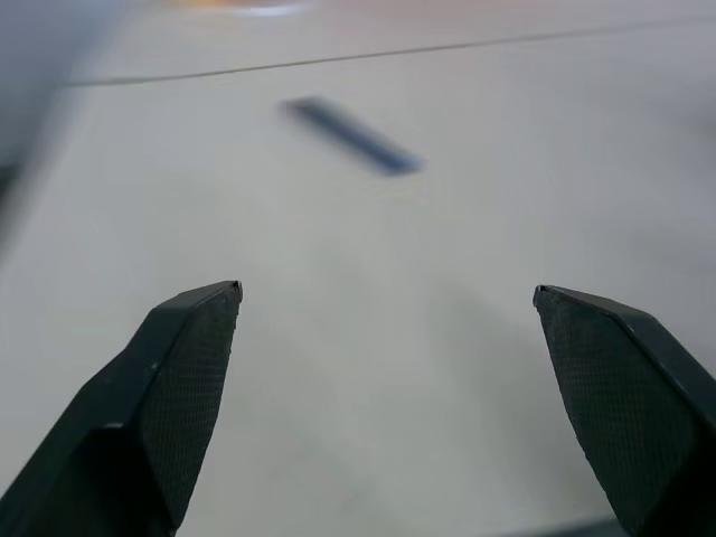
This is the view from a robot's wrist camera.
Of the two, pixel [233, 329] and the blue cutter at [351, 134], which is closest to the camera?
Pixel [233, 329].

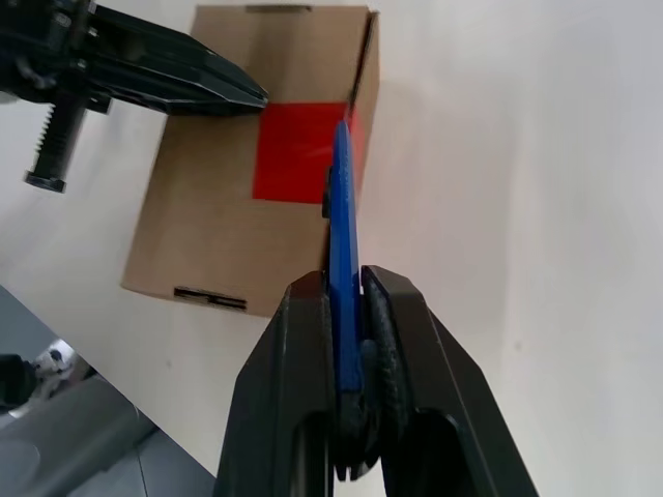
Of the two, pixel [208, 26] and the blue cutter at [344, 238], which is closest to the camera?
The blue cutter at [344, 238].

